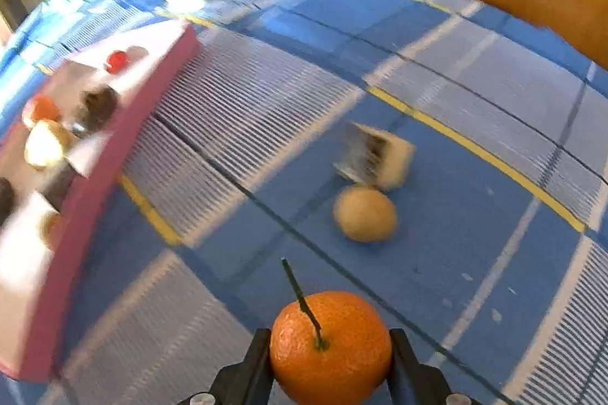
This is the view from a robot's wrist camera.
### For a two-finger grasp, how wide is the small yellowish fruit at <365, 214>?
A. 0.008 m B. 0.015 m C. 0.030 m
C. 0.030 m

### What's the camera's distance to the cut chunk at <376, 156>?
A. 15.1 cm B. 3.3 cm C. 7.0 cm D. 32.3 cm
A. 15.1 cm

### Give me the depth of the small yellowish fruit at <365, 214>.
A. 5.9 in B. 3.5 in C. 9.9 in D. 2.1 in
A. 5.9 in

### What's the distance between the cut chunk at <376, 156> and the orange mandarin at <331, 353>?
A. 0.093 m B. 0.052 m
A. 0.093 m

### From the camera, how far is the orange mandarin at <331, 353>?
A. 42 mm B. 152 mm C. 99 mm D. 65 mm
C. 99 mm

